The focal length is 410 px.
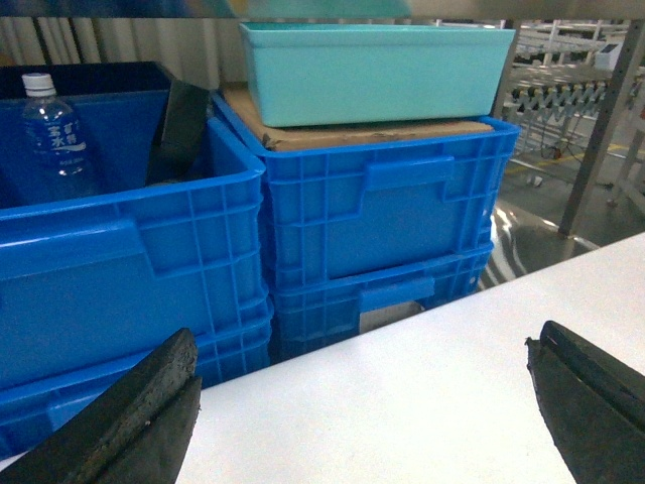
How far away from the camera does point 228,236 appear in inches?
13.66

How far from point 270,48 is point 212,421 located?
372 millimetres

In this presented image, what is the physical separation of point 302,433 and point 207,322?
0.135 m

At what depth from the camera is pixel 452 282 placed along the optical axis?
55.4cm

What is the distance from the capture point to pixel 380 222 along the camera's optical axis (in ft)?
1.518

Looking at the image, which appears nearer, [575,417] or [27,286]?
[575,417]

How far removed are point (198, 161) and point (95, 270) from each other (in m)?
0.251

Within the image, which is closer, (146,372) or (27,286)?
(146,372)

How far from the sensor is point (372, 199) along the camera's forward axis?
1.447 feet

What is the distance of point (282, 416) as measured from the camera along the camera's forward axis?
0.375 m

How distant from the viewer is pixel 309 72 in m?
0.439

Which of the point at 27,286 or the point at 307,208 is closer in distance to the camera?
the point at 27,286

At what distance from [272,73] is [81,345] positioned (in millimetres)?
321

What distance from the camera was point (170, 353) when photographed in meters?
0.087

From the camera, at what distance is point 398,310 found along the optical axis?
21.29 inches

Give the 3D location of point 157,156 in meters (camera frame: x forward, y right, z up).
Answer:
(0.504, -0.215, 0.118)

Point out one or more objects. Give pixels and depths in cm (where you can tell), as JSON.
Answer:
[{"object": "water bottle", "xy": [55, 125]}, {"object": "white table", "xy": [403, 403], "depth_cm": 38.9}]

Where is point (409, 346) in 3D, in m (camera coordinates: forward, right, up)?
(0.455, 0.088, -0.106)
